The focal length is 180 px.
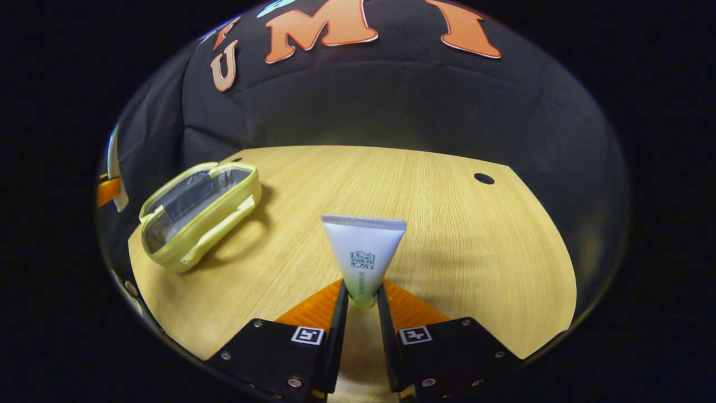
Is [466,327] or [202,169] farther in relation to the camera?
[202,169]

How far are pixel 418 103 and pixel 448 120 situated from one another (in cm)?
9.6

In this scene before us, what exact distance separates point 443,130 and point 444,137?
2.8cm

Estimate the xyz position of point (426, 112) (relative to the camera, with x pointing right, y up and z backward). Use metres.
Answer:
(0.194, 0.327, -0.394)

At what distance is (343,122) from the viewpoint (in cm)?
49.7

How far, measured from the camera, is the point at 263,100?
48.0cm

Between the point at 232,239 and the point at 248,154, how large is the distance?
0.520m

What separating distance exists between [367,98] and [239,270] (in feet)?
1.763

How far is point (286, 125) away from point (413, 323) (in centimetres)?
70.7

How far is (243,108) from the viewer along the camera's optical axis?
0.486 metres

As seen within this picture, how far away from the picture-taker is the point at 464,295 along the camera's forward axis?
0.534 feet

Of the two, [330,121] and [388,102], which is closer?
[388,102]

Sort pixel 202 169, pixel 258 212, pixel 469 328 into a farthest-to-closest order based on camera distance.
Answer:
1. pixel 202 169
2. pixel 258 212
3. pixel 469 328

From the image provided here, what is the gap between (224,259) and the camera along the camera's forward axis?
0.702 ft

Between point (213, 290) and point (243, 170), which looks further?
point (243, 170)

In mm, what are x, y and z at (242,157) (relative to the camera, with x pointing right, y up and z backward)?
(-430, 270, -577)

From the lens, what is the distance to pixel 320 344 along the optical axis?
0.062 m

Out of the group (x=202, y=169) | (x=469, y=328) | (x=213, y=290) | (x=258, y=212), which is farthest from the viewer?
(x=202, y=169)

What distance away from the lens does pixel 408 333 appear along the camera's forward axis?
0.068 metres

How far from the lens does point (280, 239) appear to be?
0.801 ft

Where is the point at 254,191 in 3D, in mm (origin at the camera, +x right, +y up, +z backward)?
(-163, 50, -265)

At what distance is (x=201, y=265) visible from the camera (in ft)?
0.667

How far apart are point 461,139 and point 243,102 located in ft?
2.534
